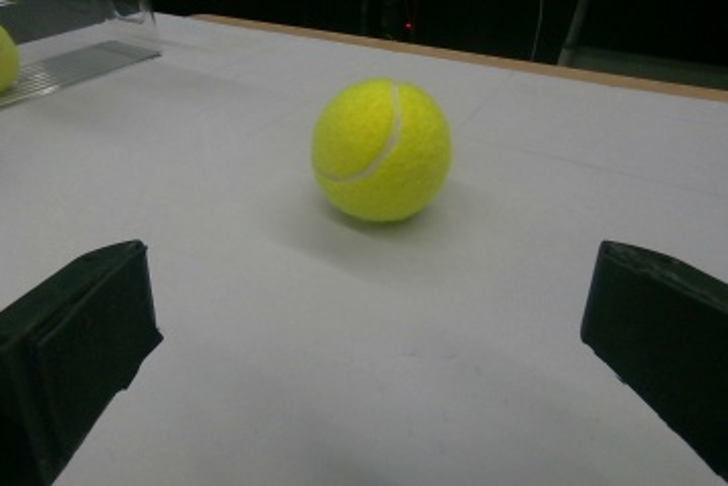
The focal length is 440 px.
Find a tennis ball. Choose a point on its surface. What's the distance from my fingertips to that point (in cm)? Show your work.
Where the fingertips would meet: pixel (365, 268), depth ≈ 11.2 cm
Tennis ball: pixel (381, 150), depth ≈ 18.0 cm
Ahead = object depth − fingertip depth = 18.0 − 11.2 = 6.8 cm
Right of the fingertips ≈ 1.2 cm
Down from the fingertips ≈ -4.4 cm
Total distance = √(ahead² + right² + down²) = √(6.8² + 1.2² + (-4.4)²) = 8.2 cm
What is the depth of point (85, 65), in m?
0.399
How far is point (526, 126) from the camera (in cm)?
30.6
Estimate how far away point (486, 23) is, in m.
1.497
